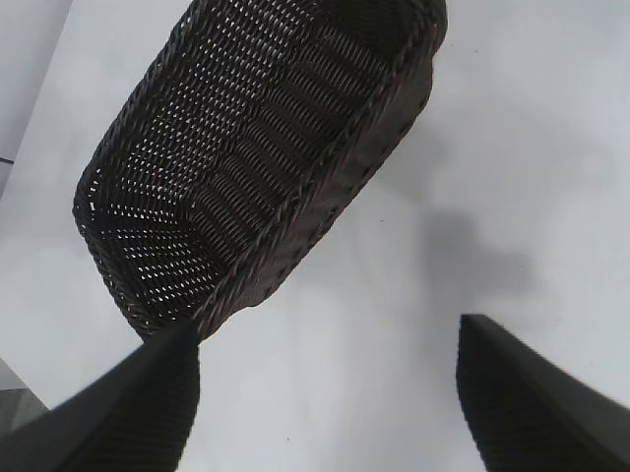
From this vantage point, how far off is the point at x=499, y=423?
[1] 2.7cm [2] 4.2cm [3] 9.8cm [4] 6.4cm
[3]
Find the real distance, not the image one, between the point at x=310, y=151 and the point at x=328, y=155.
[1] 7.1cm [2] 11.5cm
[2]
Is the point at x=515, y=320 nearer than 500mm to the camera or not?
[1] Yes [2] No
[1]
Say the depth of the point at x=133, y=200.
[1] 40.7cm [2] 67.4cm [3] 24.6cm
[1]
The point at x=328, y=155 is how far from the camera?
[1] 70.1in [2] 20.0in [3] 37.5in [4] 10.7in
[4]
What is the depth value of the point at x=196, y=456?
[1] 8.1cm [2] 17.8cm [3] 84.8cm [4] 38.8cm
[4]
